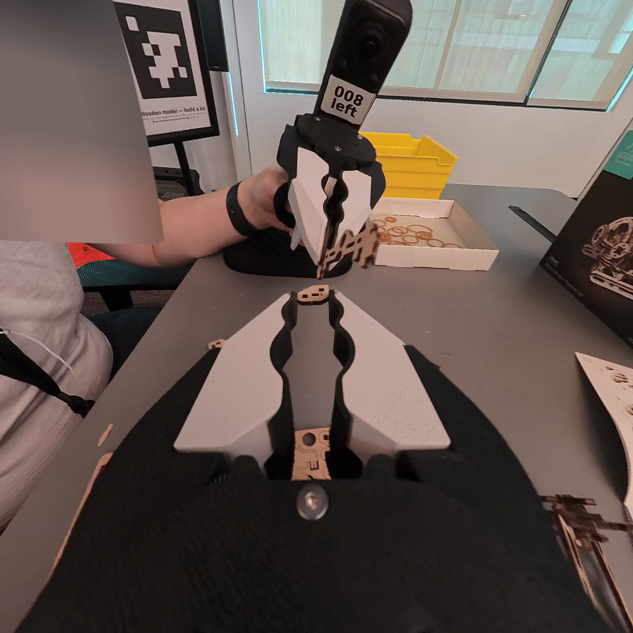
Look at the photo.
Q1. How far is pixel (131, 324) from me, looking through this camera, in metres? Round it.
A1. 0.5 m.

Q2. the camera and pixel (302, 56) less than 1 m apart? Reply YES or NO.
A2. NO.

Q3. Measured from the camera, is pixel (525, 369) farther than pixel (593, 116)? Reply YES or NO.
A3. NO.

Q4. depth of pixel (481, 79)
In metres, please. Round it.
A4. 2.2 m.

Q5. Work out how far pixel (214, 80) is from the camera's viewpoint. In metres, please. Round it.
A5. 2.0 m.

Q6. Tell me the distance from the viewpoint to pixel (236, 163). In metres, please. Round it.
A6. 2.5 m.

